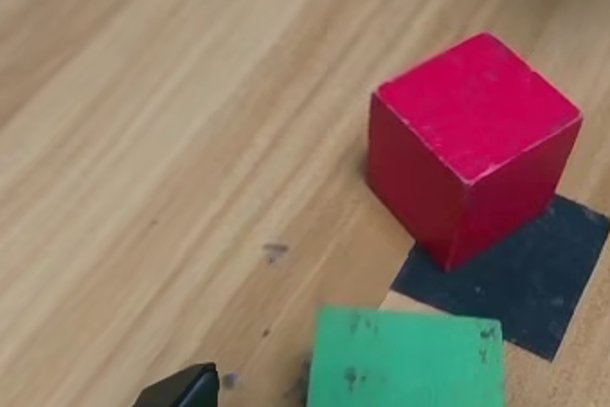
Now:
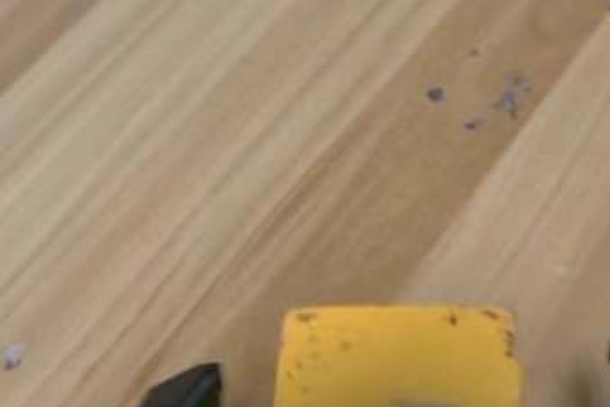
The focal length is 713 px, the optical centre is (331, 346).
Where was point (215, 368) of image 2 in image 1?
on the gripper
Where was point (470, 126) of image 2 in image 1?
out of view
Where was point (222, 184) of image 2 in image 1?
out of view
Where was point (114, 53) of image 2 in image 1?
out of view
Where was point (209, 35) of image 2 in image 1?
out of view
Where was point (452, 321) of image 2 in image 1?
out of view
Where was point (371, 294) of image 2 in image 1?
out of view
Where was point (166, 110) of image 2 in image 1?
out of view
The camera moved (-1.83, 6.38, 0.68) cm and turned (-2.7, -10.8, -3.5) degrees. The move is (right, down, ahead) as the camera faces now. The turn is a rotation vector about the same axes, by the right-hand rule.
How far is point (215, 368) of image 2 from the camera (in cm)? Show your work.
In image 1: it moves with the camera, so can't triangulate
Depth ≈ 11.9 cm
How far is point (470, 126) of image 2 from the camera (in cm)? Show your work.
In image 1: out of view, so can't triangulate
Depth ≈ 17.6 cm
